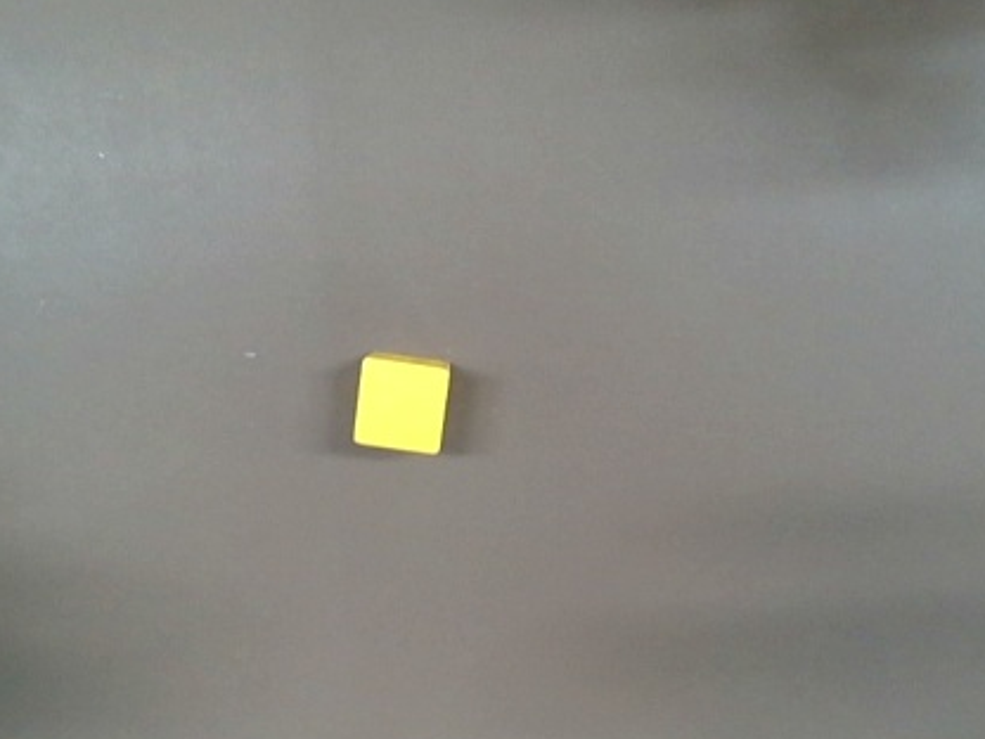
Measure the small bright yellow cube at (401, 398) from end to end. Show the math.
Real size ≈ 5.1 cm
Opposite edges: (396, 448), (407, 356)
Size in pixels = √((407 - 396)² + (448 - 356)²) = 93 px
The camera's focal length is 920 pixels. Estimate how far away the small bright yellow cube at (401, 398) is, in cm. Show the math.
Distance from the camera = focal length · real size / size in pixels = 920 · 5.1 / 93 = 50.5 cm
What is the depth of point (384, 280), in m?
0.552
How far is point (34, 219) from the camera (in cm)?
54.9
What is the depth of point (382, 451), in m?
0.575
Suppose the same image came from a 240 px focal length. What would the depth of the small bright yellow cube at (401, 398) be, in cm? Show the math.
Distance from the camera = focal length · real size / size in pixels = 240 · 5.1 / 93 = 13.2 cm
